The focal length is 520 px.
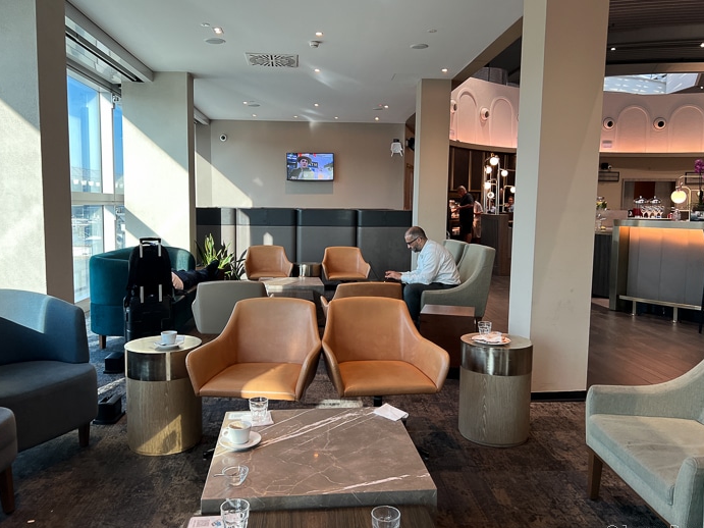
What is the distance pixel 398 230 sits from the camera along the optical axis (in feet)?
28.3

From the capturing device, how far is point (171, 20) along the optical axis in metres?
5.54

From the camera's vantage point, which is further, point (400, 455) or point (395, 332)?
point (395, 332)

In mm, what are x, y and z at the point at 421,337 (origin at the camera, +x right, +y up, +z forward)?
(440, -469, 3341)

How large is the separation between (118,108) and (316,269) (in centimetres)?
433

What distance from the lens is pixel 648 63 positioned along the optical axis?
13287mm

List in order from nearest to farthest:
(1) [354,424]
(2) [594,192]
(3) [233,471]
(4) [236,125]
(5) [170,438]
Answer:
(3) [233,471] < (1) [354,424] < (5) [170,438] < (2) [594,192] < (4) [236,125]

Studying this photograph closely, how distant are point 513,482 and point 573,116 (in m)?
2.51

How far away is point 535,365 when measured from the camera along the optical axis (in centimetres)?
392

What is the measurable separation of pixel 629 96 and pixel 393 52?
41.9 ft

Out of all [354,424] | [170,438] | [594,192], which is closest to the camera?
[354,424]

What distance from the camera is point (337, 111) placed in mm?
11086

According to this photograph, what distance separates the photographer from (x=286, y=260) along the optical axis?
7495 millimetres

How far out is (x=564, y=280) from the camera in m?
3.86

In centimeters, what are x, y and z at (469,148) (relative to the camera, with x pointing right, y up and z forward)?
(317, 313, 1425)

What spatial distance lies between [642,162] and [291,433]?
1772 centimetres

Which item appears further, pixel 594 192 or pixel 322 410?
pixel 594 192

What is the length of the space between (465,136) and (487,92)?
1.62 metres

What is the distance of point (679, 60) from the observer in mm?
13030

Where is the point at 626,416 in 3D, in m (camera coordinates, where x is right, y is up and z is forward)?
(1.32, -0.74, 2.56)

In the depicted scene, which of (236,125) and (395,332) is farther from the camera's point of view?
(236,125)

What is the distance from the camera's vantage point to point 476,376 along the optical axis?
3.20 meters

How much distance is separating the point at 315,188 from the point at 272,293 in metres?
7.35
